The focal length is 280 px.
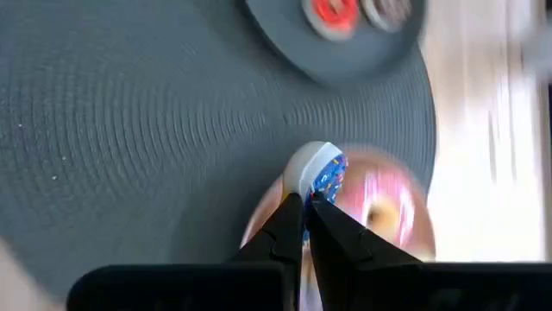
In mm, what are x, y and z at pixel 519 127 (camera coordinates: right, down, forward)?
(344, -42, 399)

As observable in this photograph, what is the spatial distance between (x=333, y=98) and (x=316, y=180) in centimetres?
16.2

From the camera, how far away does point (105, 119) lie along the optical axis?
0.185 metres

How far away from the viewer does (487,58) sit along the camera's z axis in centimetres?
36.5

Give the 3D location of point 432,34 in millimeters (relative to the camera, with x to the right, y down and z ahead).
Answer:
(176, -140, 321)

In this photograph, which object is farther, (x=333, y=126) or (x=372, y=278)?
(x=333, y=126)

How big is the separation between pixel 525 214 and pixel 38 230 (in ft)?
1.834

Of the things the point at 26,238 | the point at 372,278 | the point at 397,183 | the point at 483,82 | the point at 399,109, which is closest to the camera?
the point at 372,278

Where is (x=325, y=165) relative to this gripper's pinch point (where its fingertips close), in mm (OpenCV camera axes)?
(8, -15, 8)

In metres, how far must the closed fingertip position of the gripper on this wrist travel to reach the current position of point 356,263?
0.051

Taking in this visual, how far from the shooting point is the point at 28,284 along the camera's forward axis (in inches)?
6.70

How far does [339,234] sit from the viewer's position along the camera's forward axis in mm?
71

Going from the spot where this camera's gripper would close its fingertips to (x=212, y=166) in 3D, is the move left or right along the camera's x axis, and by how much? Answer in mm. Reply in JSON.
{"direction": "left", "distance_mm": 62}

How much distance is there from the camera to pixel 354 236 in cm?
7.0

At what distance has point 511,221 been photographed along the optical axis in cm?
39.6

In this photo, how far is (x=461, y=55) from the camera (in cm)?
34.2

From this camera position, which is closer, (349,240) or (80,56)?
(349,240)

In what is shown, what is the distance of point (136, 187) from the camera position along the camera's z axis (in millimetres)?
193

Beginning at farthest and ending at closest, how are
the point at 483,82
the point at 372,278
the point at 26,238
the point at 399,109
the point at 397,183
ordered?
1. the point at 483,82
2. the point at 399,109
3. the point at 397,183
4. the point at 26,238
5. the point at 372,278

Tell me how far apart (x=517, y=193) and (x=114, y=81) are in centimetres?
51.1

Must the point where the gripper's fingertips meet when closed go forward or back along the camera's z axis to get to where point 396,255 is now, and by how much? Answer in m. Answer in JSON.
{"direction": "back", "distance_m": 0.049}

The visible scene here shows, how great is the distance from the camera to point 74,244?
17.9 cm

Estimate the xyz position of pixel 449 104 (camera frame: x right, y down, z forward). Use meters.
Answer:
(0.203, -0.063, 0.333)

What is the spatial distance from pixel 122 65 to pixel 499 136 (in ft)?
1.495

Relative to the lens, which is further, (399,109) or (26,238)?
(399,109)

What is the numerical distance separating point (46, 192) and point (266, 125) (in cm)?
15.3

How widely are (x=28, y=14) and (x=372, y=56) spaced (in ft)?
0.861
